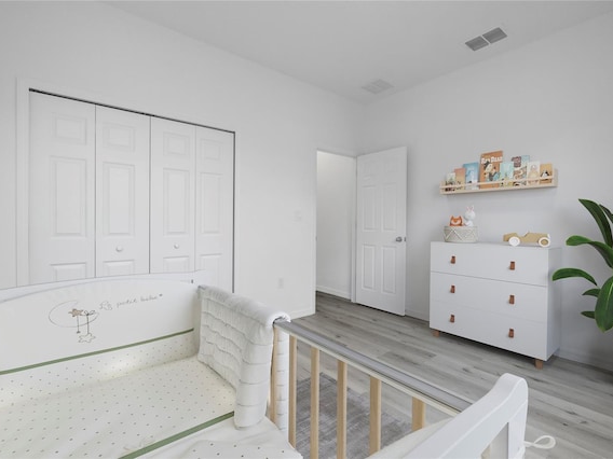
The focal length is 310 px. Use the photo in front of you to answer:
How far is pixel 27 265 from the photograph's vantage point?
6.98 feet

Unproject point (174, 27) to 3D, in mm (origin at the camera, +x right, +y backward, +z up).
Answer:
(-1128, -2676, 1737)

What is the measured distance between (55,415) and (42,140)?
1899 millimetres

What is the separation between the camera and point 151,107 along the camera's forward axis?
2592 mm

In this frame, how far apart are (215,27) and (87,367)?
267 cm

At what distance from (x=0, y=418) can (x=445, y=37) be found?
3.60m

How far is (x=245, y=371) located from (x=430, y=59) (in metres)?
3.26

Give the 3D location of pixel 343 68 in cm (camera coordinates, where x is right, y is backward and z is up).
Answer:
(40, -324, 171)

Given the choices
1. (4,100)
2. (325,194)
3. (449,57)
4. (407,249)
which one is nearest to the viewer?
(4,100)

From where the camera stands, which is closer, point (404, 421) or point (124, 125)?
point (404, 421)

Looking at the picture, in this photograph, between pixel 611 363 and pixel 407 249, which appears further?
pixel 407 249

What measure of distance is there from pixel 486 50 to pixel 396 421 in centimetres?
320

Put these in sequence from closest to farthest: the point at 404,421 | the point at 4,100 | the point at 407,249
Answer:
the point at 404,421 → the point at 4,100 → the point at 407,249

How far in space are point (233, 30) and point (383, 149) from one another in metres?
2.14

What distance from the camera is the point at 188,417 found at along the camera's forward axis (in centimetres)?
109

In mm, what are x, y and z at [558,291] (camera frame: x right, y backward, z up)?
(2083, -2440, -512)

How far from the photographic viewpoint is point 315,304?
403 centimetres

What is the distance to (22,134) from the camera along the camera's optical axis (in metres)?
2.09

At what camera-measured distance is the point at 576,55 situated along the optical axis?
2430 mm

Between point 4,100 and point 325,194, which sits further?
point 325,194

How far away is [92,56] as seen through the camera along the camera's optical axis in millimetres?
2353

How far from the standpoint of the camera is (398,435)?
1539 mm

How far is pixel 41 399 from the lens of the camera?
48.6 inches
